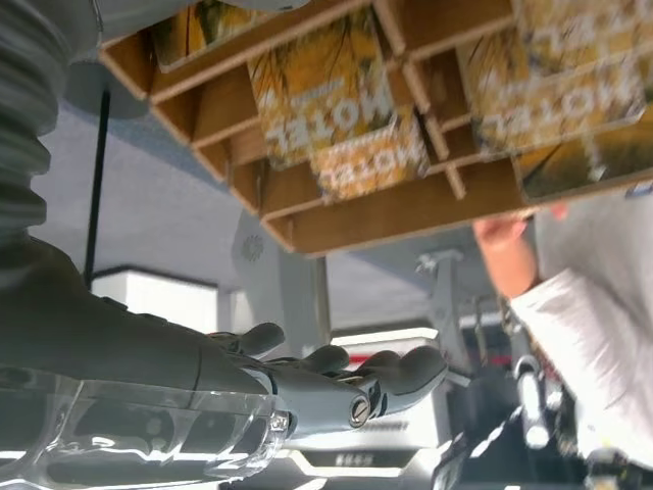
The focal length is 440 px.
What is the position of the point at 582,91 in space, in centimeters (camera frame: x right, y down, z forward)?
(9.1, -5.5, 15.3)

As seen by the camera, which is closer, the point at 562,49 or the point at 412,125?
the point at 562,49

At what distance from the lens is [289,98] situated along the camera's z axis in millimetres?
178

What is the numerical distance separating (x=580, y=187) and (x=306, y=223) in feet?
0.458

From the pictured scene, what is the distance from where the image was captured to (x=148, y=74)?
0.607 ft

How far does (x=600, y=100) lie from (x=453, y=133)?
5.7cm

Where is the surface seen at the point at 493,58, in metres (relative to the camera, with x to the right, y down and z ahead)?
(0.063, -0.071, 0.165)

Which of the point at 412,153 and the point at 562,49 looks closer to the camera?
the point at 562,49

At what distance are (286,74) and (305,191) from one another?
63 millimetres

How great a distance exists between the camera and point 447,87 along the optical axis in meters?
0.179

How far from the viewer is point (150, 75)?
0.609ft

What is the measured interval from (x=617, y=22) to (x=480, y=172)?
8.8cm

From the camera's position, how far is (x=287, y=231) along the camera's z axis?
0.254 m

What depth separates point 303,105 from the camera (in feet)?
0.575

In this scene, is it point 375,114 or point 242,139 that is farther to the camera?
point 242,139

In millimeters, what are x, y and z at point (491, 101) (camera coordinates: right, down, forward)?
(63, -55, 167)

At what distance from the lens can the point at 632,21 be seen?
128 millimetres

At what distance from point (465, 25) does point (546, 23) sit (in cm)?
2.6

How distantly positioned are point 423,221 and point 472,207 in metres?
0.024

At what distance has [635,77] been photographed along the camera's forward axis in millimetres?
147

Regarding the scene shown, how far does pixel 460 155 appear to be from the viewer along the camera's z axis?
190 millimetres
